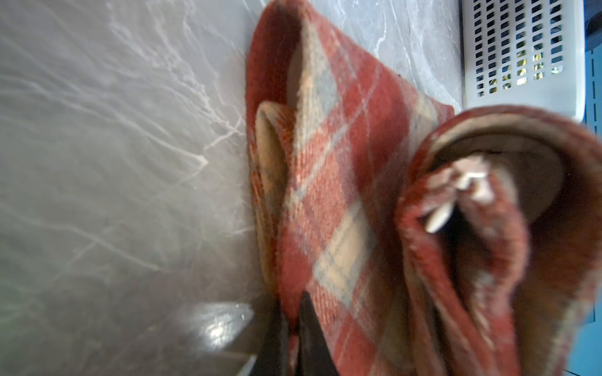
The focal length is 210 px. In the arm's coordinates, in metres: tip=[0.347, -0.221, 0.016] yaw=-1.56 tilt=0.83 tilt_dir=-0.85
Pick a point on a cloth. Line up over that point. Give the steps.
Cloth: pixel (473, 298)
Going straight down, the gripper lands at: (282, 300)
Gap right in the image ~ 0.050 m
Gap up in the image ~ 0.007 m
Image right, in the arm's axes = (cos(yaw), sin(yaw)) = (cos(-1.56), sin(-1.56)) = (0.011, -1.000)
Image up, in the arm's axes = (-sin(yaw), cos(yaw)) = (1.000, 0.011)
Move = gap right * image right + gap up * image up = 0.050 * (0.011, -1.000) + 0.007 * (1.000, 0.011) = (0.008, -0.050) m
Target = tip + move = (0.347, -0.221) + (0.008, -0.050) = (0.355, -0.271) m
Distance to move = sqrt(0.008**2 + (-0.050)**2) = 0.051 m
Lined up before the move (within 0.02 m)? 0.051 >= 0.02, so no
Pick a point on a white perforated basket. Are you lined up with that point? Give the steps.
White perforated basket: pixel (523, 37)
Going straight down, the gripper lands at: (282, 300)
Gap right in the image ~ 0.316 m
Gap up in the image ~ 0.224 m
Image right, in the arm's axes = (cos(yaw), sin(yaw)) = (cos(-1.56), sin(-1.56)) = (0.011, -1.000)
Image up, in the arm's axes = (-sin(yaw), cos(yaw)) = (1.000, 0.011)
Move = gap right * image right + gap up * image up = 0.316 * (0.011, -1.000) + 0.224 * (1.000, 0.011) = (0.227, -0.314) m
Target = tip + move = (0.347, -0.221) + (0.227, -0.314) = (0.574, -0.535) m
Distance to move = sqrt(0.227**2 + (-0.314)**2) = 0.387 m
Lined up (within 0.02 m)? 0.387 >= 0.02, so no
